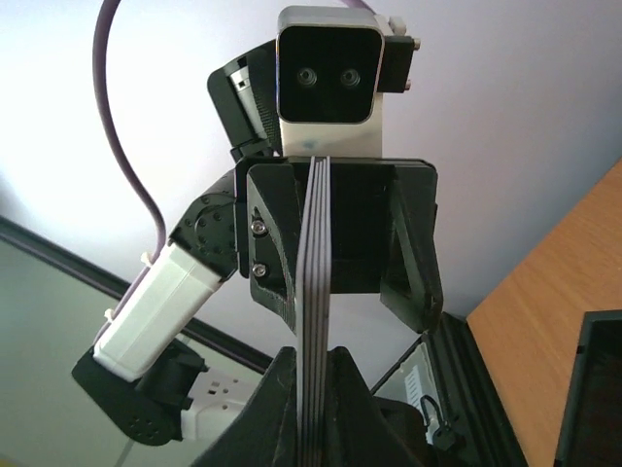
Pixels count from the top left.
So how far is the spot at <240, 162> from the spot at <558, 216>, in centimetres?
Just about 59.2 centimetres.
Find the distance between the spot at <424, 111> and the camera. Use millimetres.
That's 562 millimetres.
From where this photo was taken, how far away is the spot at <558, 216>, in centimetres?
That's 59.5 centimetres.
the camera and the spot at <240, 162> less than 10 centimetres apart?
Nope
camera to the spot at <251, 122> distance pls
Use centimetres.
25.4 centimetres or so.
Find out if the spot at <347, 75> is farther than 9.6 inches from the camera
Nope
